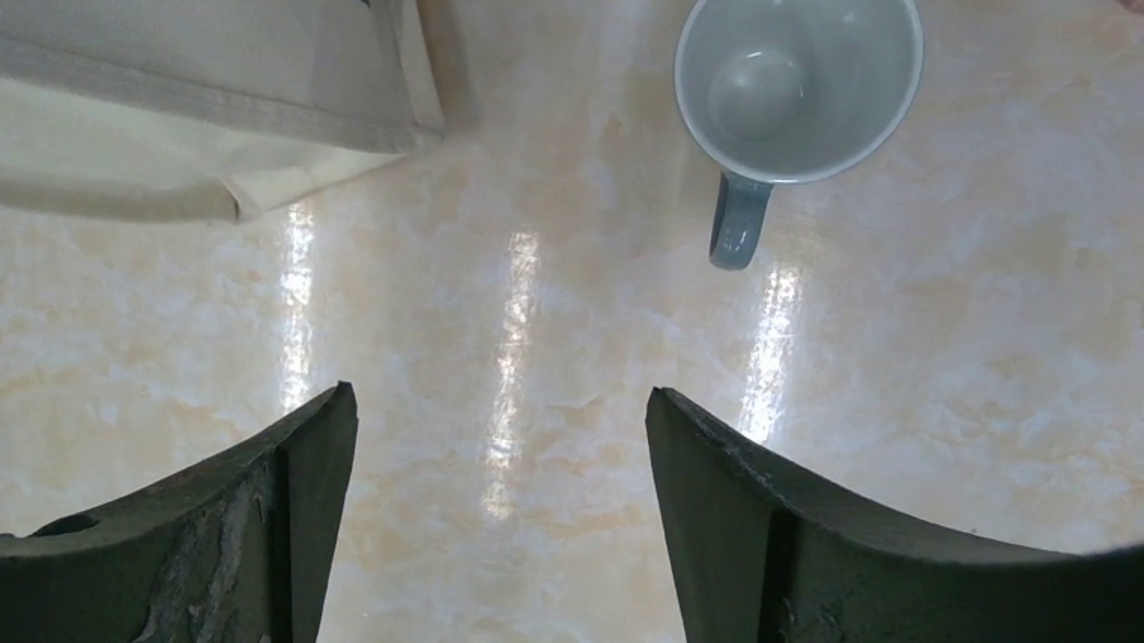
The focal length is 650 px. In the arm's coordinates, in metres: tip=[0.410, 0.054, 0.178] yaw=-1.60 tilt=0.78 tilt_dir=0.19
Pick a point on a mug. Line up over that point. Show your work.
Mug: at (798, 44)
Where the gripper would land: (582, 318)
Gap right in the image ~ 0.087 m
Gap up in the image ~ 0.115 m
Image right, in the arm's axes = (cos(yaw), sin(yaw)) = (cos(-1.60), sin(-1.60)) = (-0.029, -1.000)
Image up, in the arm's axes = (-sin(yaw), cos(yaw)) = (1.000, -0.029)
Move = gap right * image right + gap up * image up = 0.087 * (-0.029, -1.000) + 0.115 * (1.000, -0.029) = (0.112, -0.090) m
Goal = tip + move = (0.410, 0.054) + (0.112, -0.090) = (0.522, -0.036) m
Length of the move = sqrt(0.112**2 + (-0.090)**2) = 0.144 m
Lined up to begin with (within 0.02 m)? 0.144 >= 0.02, so no
